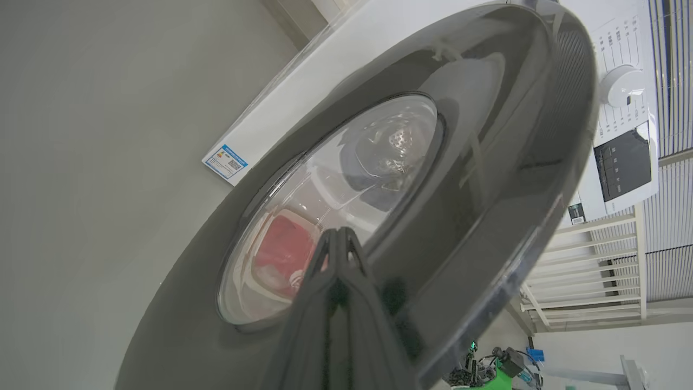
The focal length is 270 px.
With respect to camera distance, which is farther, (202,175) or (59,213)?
(202,175)

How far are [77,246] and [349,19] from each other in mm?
554

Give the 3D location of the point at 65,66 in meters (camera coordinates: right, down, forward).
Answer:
(-0.531, -0.232, 0.474)

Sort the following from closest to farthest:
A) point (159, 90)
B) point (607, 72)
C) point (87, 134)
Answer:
point (607, 72), point (87, 134), point (159, 90)

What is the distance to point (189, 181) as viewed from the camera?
1.960 feet

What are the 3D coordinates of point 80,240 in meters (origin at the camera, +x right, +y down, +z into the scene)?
(-0.442, 0.087, 0.425)

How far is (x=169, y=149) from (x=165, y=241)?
20.4cm

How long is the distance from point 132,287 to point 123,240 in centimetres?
8.7

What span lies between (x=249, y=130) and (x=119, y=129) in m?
0.265

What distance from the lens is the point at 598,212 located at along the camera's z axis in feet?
1.653

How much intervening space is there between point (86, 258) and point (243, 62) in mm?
617

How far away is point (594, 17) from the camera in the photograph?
29.6 centimetres

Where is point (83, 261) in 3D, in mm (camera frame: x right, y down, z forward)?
(-431, 121, 419)

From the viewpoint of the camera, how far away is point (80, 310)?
397 mm

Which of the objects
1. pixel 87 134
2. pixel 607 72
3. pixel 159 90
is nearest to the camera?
pixel 607 72

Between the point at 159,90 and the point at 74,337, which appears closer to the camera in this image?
the point at 74,337

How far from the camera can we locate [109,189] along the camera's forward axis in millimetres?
478

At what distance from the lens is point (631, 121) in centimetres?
37.5

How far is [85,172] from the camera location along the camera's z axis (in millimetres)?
458

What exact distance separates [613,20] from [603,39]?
0.022 metres

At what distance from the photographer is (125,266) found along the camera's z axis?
46.1 cm

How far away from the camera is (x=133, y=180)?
51.4cm

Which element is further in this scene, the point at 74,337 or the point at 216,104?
the point at 216,104
